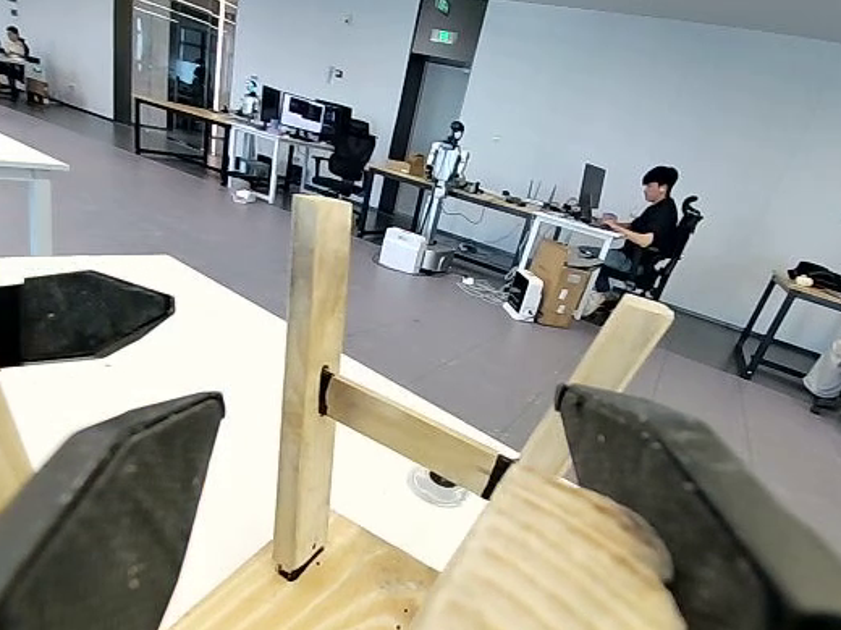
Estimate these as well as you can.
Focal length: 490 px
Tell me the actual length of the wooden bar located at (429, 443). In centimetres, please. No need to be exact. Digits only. 8
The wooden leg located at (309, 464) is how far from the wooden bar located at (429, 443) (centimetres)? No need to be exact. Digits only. 7
